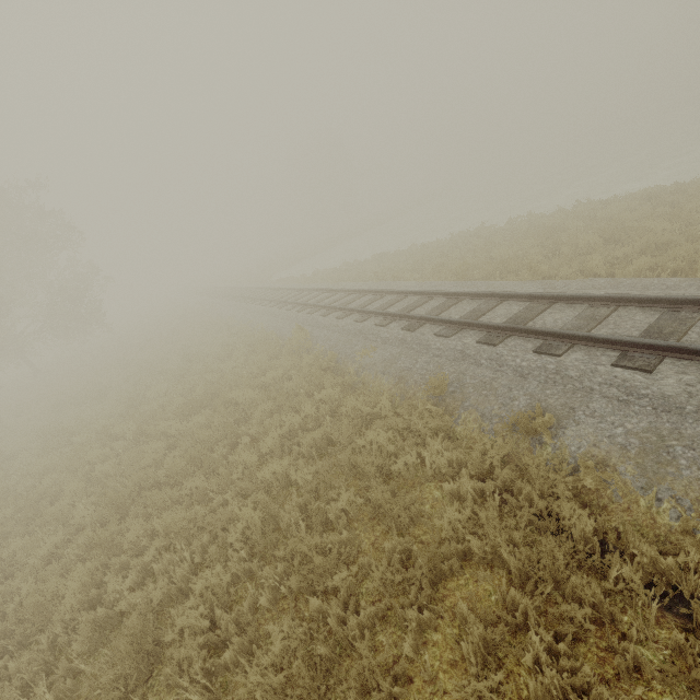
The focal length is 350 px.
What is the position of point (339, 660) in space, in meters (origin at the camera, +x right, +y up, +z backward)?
(-0.10, -3.09, -3.49)

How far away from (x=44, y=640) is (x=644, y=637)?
7.03 metres

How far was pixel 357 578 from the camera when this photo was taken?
416 cm

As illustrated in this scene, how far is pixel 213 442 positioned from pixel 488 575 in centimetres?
641

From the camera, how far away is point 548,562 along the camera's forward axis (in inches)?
133

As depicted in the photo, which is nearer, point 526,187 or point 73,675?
point 73,675

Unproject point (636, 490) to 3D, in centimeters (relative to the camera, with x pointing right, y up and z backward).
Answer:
(311, -153, -380)

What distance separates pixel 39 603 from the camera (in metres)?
5.14

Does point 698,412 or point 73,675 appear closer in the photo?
point 698,412

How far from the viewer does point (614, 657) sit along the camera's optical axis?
2965 millimetres

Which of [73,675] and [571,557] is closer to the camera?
[571,557]

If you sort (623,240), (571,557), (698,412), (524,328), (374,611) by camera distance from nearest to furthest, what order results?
1. (571,557)
2. (374,611)
3. (698,412)
4. (524,328)
5. (623,240)

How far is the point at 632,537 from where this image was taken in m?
3.63

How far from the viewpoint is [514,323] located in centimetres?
733

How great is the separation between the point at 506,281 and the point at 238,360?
9209 millimetres

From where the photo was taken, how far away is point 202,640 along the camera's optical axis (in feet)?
12.8

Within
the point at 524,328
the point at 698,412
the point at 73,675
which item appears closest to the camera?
the point at 698,412

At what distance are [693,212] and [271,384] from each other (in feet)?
42.5

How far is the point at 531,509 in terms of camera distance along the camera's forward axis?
3982mm
